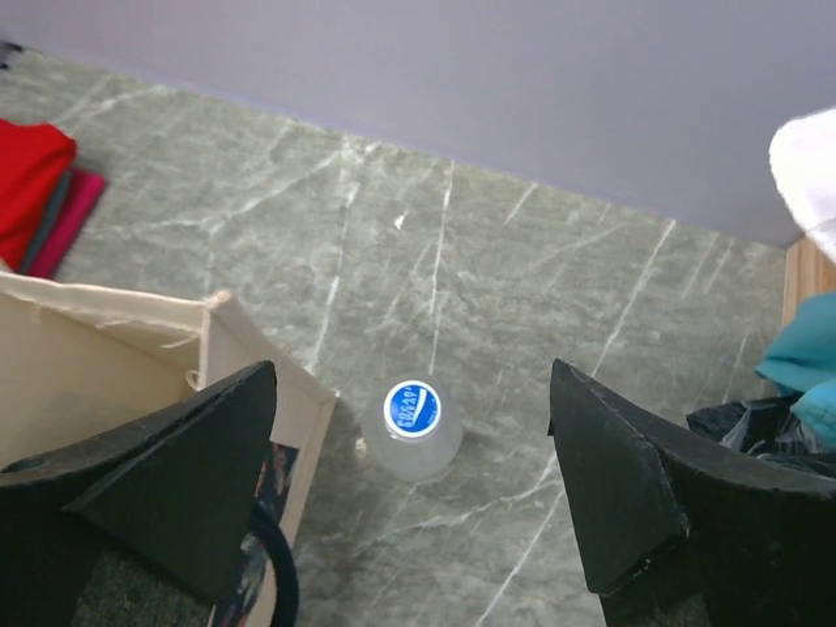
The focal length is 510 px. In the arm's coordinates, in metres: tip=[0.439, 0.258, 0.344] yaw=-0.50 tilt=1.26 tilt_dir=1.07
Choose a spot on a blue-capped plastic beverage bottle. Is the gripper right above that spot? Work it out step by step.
Blue-capped plastic beverage bottle: at (410, 423)
Where the gripper would land: (420, 434)
Offset right in the picture ~ -0.005 m
Offset up in the picture ~ 0.004 m
Picture right, in the arm's axes = (cos(yaw), sin(yaw)) = (cos(-0.50), sin(-0.50)) = (0.878, -0.479)
Picture up, in the arm's axes = (-sin(yaw), cos(yaw)) = (0.479, 0.878)
Move = offset right * picture right + offset up * picture up = -0.005 * (0.878, -0.479) + 0.004 * (0.479, 0.878) = (-0.002, 0.006) m
Target = tip + move = (0.439, 0.258) + (-0.002, 0.006) = (0.437, 0.264) m
Distance to move = sqrt((-0.002)**2 + 0.006**2) = 0.006 m
Lined up (within 0.02 m)? 0.006 < 0.02, so yes
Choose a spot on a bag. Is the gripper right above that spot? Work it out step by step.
Bag: at (97, 358)
Where the gripper would land: (420, 434)
Offset right in the picture ~ -0.219 m
Offset up in the picture ~ 0.058 m
Picture right, in the arm's axes = (cos(yaw), sin(yaw)) = (cos(-0.50), sin(-0.50)) = (0.878, -0.479)
Picture up, in the arm's axes = (-sin(yaw), cos(yaw)) = (0.479, 0.878)
Move = offset right * picture right + offset up * picture up = -0.219 * (0.878, -0.479) + 0.058 * (0.479, 0.878) = (-0.165, 0.156) m
Target = tip + move = (0.439, 0.258) + (-0.165, 0.156) = (0.274, 0.414) m
Distance to move = sqrt((-0.165)**2 + 0.156**2) = 0.227 m
Lined up (within 0.02 m)? 0.227 >= 0.02, so no
